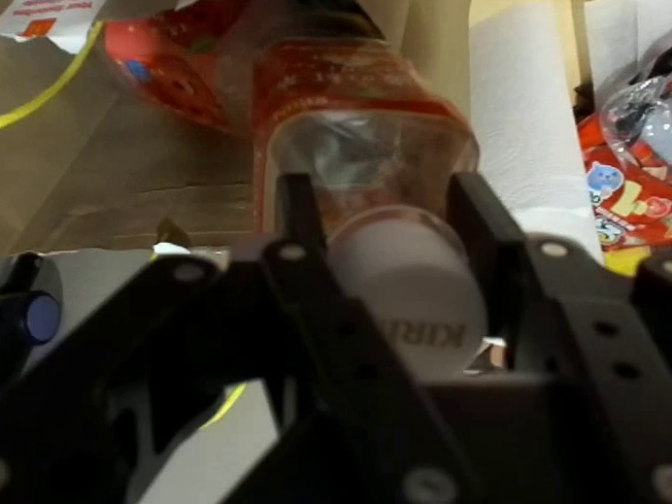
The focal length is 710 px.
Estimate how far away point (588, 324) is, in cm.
10.0
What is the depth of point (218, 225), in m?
0.418
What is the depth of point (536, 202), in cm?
46.7
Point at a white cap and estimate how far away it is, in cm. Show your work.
Pixel: (397, 259)
Opposite edges: (361, 215), (475, 356)
Size in pixels = sqrt((475 - 361)^2 + (356 - 215)^2) = 181 px
Physical size ≈ 3.6 cm
Distance from the camera = focal length * physical size / size in pixels = 710 * 3.6 / 181 = 14.1 cm
